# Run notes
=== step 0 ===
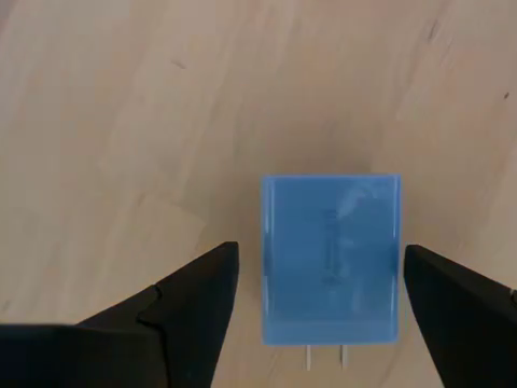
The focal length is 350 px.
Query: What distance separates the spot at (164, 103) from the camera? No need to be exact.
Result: 13 cm.
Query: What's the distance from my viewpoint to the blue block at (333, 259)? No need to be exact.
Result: 11 cm.
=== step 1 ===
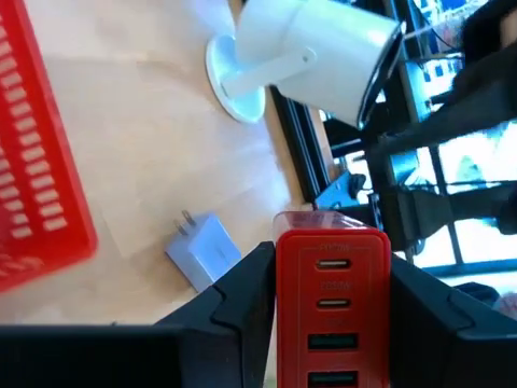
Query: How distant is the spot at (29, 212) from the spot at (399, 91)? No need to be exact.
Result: 79 cm.
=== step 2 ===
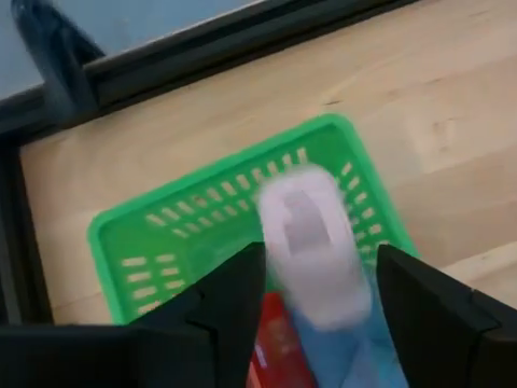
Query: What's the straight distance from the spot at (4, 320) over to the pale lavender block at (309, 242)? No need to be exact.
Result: 16 cm.
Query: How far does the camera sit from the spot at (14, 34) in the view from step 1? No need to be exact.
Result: 17 cm.
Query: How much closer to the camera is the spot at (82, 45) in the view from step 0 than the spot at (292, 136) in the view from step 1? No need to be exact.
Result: 37 cm.
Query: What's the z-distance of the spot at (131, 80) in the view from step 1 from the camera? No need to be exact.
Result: 29 cm.
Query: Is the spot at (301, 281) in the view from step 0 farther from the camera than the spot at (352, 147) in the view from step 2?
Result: Nope.
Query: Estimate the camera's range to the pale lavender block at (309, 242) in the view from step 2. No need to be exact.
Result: 14 cm.
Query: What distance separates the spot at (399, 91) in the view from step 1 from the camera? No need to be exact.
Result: 78 cm.
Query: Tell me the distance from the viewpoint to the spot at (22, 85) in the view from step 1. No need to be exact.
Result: 17 cm.
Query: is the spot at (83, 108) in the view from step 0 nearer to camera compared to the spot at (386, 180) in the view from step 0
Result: Nope.
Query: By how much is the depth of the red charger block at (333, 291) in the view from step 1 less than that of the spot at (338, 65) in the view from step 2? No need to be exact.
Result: 12 cm.
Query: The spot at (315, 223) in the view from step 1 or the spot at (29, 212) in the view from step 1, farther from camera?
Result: The spot at (29, 212) in the view from step 1.
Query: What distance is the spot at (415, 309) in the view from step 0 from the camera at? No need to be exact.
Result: 9 cm.
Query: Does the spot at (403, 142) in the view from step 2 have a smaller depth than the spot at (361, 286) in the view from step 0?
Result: Nope.
